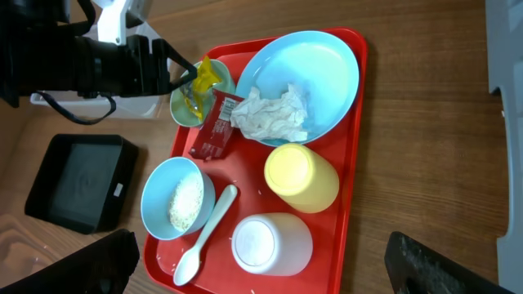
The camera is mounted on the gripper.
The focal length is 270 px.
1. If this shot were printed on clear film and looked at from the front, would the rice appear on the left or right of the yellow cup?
left
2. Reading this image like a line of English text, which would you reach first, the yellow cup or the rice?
the rice
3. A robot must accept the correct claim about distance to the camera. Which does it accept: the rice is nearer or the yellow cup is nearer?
the yellow cup is nearer
